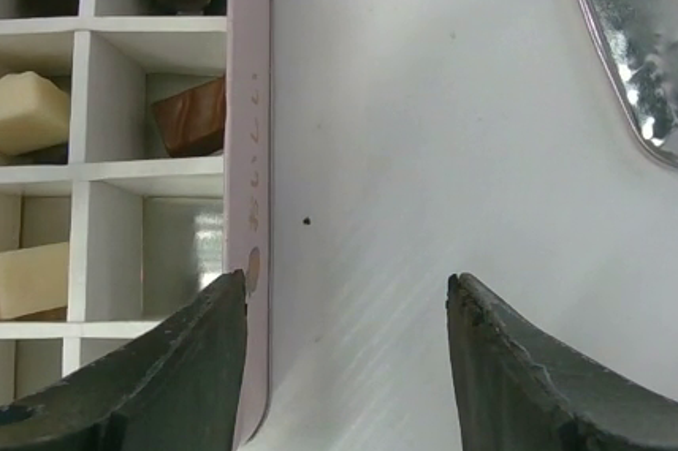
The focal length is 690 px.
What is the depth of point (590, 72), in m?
0.24
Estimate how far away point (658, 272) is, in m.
0.23
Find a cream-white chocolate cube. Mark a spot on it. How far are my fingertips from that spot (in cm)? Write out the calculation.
Where the fingertips would meet: at (344, 286), depth ≈ 15.0 cm
Cream-white chocolate cube: at (16, 103), depth ≈ 20.8 cm
Forward = object depth - fingertip depth = 20.8 - 15.0 = 5.8 cm
Right of the fingertips ≈ -10.1 cm
Down from the fingertips ≈ -4.9 cm
Distance = sqrt(forward^2 + right^2 + down^2) = sqrt(5.8^2 + (-10.1)^2 + (-4.9)^2) = 12.6 cm
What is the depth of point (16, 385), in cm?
24.0
